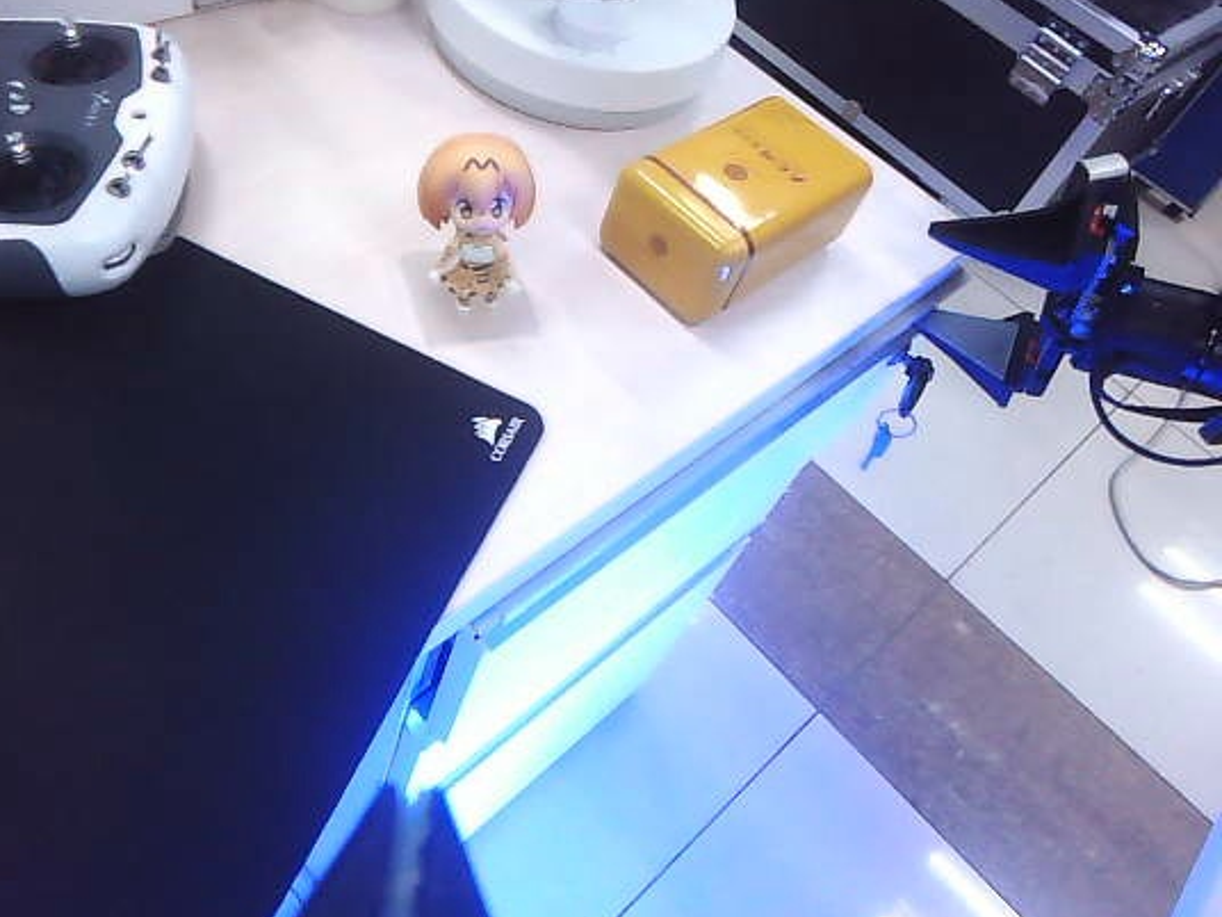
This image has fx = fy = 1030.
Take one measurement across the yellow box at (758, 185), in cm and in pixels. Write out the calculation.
Actual span: about 14.4 cm
Opposite edges: (626, 268), (833, 139)
Span in the image = sqrt((833 - 626)^2 + (268 - 139)^2) = 244 px
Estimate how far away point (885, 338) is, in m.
0.62
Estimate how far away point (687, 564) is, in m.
0.80
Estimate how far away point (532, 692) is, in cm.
75.1
